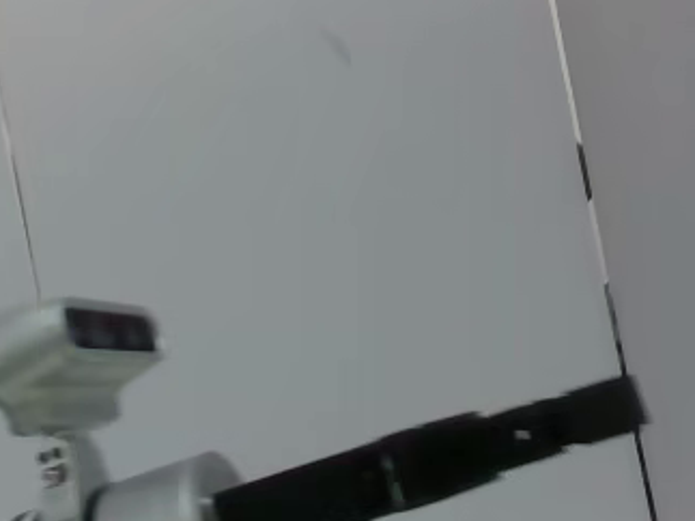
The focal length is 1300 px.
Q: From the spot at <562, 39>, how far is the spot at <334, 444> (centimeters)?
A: 33.9 cm
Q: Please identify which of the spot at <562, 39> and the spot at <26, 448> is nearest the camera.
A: the spot at <26, 448>
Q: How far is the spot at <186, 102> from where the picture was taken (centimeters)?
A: 88.5 cm
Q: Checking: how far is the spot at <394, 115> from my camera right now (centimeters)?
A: 92.8 cm
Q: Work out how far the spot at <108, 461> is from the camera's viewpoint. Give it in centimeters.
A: 84.2 cm
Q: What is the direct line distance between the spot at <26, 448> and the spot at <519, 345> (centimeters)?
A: 35.3 cm
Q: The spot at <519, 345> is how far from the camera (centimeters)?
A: 93.7 cm
